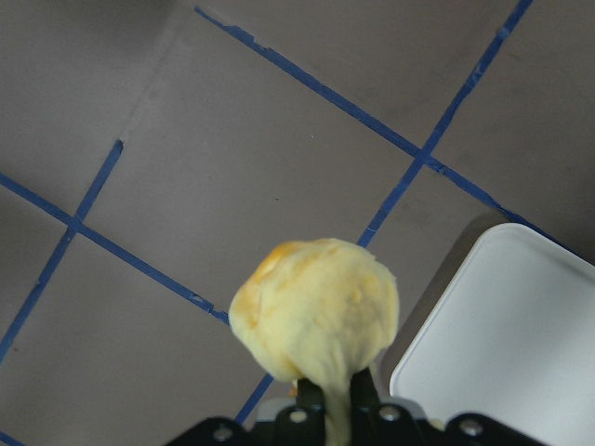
Judging by eye, the spot at pixel (27, 19) is 39.7 centimetres from the camera.
The spot at pixel (165, 408) has a depth from the camera of 45.0 centimetres.
Between the spot at pixel (364, 152) and the spot at pixel (359, 384), the one lying at greater depth is the spot at pixel (364, 152).
In camera coordinates, the spot at pixel (46, 391) has a depth of 45.0 centimetres.
The spot at pixel (497, 325) has a depth from the camera of 42.9 centimetres.
distance from the spot at pixel (497, 325) to the spot at pixel (359, 384) is roughly 35.0 centimetres
Judging by eye, the spot at pixel (395, 141) is 40.7 centimetres from the camera.
Taking depth into account, the spot at pixel (27, 19) and the spot at pixel (165, 408) are 40.2 centimetres apart.
